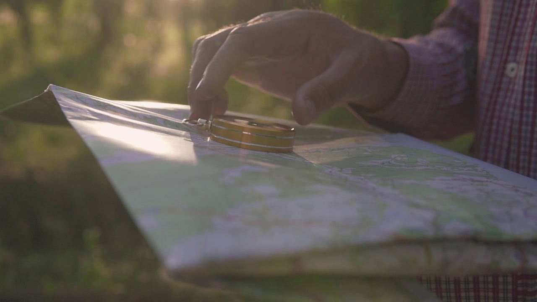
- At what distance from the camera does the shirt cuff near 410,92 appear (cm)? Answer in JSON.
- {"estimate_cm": 53.4}
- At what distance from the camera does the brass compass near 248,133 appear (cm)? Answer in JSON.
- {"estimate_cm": 39.3}
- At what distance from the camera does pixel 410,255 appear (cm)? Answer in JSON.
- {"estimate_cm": 28.5}
